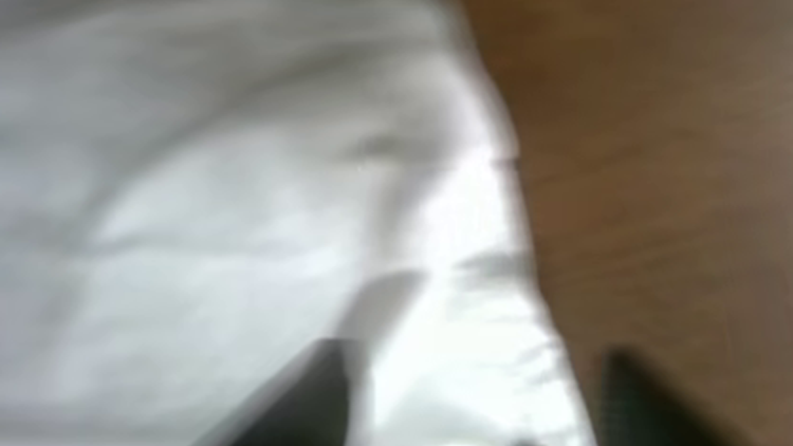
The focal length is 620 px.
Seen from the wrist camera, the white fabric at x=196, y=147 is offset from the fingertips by 7.5 centimeters left.
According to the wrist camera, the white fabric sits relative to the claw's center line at 0.2 centimeters up.
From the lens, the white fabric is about 16.6 centimeters away.
